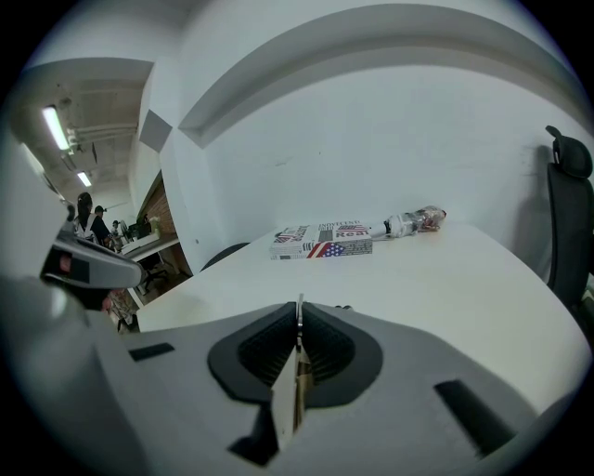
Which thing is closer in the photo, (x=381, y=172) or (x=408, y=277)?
(x=408, y=277)

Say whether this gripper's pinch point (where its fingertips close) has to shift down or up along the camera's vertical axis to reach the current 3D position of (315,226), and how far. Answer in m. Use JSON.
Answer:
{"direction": "up", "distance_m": 0.082}

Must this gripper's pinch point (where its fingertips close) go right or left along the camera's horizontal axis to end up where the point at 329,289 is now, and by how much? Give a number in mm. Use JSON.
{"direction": "right", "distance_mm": 61}

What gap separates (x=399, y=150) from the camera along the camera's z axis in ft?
1.153

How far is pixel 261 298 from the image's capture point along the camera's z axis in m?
0.228

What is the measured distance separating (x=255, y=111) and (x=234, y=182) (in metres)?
0.381

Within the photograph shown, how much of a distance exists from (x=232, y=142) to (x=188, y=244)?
73.7 centimetres

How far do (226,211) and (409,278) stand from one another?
0.913 m

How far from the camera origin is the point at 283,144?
20.44 inches

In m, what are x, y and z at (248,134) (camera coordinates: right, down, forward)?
(-0.238, -0.486, 0.570)

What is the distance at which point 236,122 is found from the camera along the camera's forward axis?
0.573 m

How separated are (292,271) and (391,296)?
19.1 cm

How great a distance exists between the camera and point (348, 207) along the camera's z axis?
0.497 metres

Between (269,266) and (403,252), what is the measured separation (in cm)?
31.9

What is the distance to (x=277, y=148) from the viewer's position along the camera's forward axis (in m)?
0.535

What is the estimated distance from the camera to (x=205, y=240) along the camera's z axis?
31.79 inches

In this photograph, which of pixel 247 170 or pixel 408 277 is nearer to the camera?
pixel 408 277

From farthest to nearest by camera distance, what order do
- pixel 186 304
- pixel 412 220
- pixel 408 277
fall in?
pixel 412 220, pixel 186 304, pixel 408 277

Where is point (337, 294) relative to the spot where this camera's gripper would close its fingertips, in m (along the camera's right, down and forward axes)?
(0.070, 0.041, 0.103)

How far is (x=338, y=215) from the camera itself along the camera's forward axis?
0.523m

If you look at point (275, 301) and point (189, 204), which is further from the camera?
point (189, 204)

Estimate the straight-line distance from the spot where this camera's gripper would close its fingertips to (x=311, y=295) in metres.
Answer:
0.125

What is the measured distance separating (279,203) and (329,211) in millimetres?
228

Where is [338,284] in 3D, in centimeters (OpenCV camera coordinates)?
(7.1, 8.5, 23.2)

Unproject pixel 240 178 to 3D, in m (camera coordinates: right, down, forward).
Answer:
(-0.298, -0.300, 0.677)

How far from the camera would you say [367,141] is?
0.389 m

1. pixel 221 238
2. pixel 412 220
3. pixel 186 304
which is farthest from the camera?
pixel 221 238
